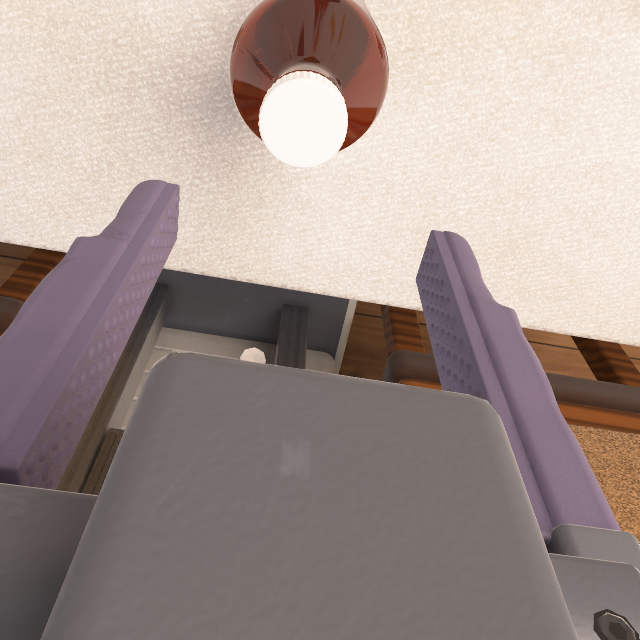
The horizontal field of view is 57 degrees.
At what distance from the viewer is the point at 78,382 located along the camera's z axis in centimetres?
9.4

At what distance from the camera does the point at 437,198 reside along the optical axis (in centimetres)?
58.0

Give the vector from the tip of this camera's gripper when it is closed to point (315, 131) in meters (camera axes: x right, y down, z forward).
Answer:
(0.003, -0.065, 0.111)

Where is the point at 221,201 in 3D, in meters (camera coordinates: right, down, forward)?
(-0.098, -0.118, 0.584)

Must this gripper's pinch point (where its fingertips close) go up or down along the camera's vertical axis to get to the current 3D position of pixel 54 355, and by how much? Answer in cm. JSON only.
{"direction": "down", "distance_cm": 3.0}

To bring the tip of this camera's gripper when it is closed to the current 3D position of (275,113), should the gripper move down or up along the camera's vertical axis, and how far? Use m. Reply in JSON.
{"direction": "up", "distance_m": 0.072}

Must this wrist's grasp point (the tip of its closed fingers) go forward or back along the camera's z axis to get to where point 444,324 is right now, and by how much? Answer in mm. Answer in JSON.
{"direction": "back", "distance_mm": 30}

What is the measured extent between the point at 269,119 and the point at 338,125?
0.032 metres

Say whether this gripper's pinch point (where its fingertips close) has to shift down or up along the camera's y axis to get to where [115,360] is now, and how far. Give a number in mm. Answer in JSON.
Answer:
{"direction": "down", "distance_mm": 32}

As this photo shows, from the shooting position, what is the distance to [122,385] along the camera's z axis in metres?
0.975

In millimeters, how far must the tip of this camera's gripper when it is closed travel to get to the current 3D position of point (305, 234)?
440

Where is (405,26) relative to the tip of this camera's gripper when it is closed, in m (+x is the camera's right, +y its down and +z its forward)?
(0.077, -0.223, 0.329)

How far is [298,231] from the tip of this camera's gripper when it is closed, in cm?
43.9

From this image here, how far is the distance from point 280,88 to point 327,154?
0.037 m

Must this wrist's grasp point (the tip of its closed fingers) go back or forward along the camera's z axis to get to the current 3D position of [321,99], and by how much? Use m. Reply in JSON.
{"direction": "forward", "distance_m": 0.103}

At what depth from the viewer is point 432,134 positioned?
545mm

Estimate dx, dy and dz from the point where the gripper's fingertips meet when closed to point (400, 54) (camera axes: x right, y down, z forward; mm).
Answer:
(74, -205, 341)

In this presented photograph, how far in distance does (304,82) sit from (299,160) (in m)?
0.036

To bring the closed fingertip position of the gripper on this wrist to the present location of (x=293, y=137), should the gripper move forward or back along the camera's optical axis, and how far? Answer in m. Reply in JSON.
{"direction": "forward", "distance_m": 0.113}

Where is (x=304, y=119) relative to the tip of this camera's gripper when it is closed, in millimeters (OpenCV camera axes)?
(-2, -69, 108)
